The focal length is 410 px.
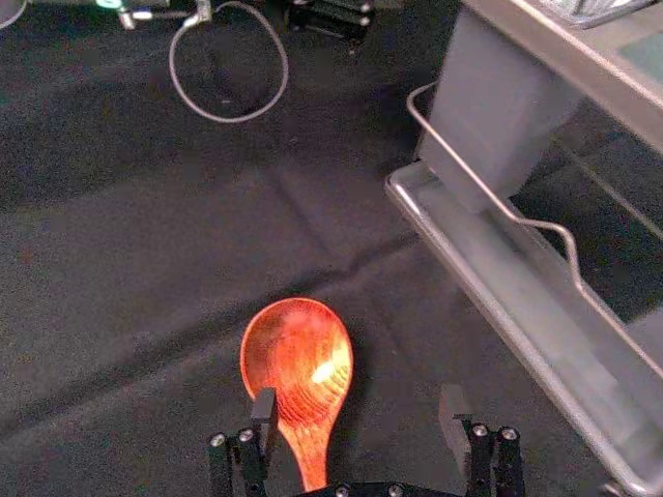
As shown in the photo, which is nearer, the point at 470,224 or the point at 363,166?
the point at 470,224

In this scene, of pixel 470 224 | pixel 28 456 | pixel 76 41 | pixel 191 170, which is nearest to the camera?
pixel 28 456

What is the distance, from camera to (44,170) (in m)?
0.303

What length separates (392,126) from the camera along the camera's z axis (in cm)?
34.8

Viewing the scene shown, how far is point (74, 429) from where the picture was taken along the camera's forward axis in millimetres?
219

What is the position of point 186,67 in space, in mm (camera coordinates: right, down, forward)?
(-132, -167, 373)

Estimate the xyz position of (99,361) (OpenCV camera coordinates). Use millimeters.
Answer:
(-135, 66, 237)

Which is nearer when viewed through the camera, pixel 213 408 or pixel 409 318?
pixel 213 408

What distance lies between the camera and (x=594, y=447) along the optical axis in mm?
218

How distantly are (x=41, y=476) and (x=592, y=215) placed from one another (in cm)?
39.3

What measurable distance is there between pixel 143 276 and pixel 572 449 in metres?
0.276

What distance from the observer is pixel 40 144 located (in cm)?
31.5

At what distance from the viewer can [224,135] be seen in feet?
1.092

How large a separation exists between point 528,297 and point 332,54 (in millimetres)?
287

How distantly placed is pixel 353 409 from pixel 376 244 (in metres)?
0.111

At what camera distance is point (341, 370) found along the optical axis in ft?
0.743

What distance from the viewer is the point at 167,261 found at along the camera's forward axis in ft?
0.893

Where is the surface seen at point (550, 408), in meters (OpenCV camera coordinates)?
(0.127, 0.092, 0.235)

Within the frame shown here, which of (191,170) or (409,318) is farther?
(191,170)

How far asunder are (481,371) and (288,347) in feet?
0.383

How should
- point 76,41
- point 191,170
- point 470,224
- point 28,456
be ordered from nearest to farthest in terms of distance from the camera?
point 28,456, point 470,224, point 191,170, point 76,41

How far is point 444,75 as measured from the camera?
217mm

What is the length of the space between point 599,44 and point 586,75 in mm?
11
